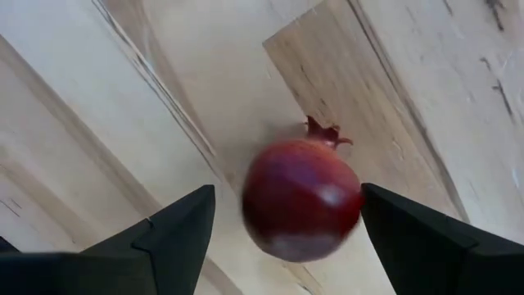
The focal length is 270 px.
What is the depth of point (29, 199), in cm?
14.0
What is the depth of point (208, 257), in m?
0.152
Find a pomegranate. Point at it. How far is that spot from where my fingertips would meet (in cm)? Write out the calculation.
Where the fingertips would meet: at (292, 193), depth ≈ 10.9 cm
Pomegranate: at (303, 199), depth ≈ 9.0 cm
Forward = object depth - fingertip depth = 9.0 - 10.9 = -1.9 cm
Right of the fingertips ≈ 0.2 cm
Down from the fingertips ≈ -0.1 cm
Straight-line distance = √(forward² + right² + down²) = √((-1.9)² + 0.2² + (-0.1)²) = 1.9 cm
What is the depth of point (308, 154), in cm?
9.7
